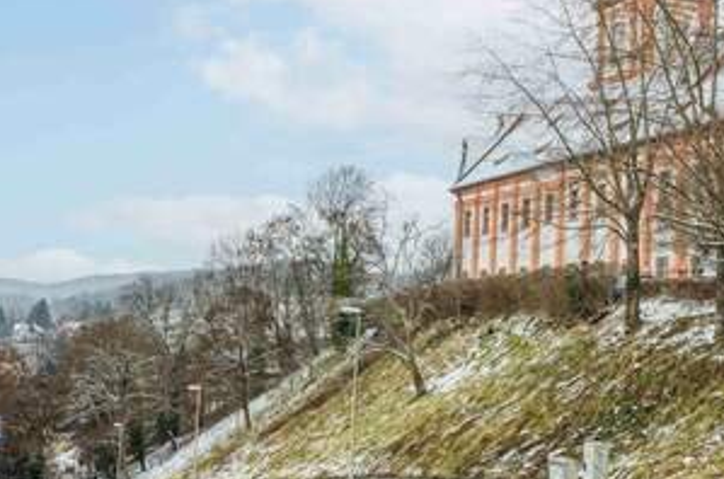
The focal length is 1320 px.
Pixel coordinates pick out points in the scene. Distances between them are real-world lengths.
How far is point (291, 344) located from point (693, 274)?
141ft

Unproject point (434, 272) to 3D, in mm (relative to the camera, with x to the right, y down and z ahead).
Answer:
(4307, 1931, 78282)

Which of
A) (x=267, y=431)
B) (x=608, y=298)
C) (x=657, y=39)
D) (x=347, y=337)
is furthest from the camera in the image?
(x=347, y=337)

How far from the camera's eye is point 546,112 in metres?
30.9

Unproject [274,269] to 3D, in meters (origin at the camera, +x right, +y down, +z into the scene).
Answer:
(-5.19, 1.80, 80.82)

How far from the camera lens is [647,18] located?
26.4 metres

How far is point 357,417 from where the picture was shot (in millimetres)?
56020

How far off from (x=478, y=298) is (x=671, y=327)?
2079cm

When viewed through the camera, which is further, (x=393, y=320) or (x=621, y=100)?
(x=393, y=320)

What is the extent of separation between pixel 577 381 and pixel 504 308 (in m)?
16.5

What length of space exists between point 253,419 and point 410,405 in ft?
73.0

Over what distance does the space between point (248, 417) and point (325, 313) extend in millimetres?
11823

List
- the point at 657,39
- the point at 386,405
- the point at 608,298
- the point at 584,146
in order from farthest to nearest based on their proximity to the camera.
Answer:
the point at 386,405 > the point at 608,298 > the point at 584,146 > the point at 657,39

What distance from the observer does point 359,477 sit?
41.6 metres

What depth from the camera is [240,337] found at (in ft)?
240

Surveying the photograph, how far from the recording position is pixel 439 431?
43.5 m

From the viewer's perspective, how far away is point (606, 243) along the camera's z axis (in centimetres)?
7056

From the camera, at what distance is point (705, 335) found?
33810 millimetres

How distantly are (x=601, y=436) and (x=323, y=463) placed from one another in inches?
868

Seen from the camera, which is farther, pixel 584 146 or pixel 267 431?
pixel 267 431

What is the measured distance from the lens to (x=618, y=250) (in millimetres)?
71564

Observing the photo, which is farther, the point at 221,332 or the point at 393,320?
the point at 221,332

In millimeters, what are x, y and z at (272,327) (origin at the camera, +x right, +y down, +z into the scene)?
(-5334, 5306, 81132)
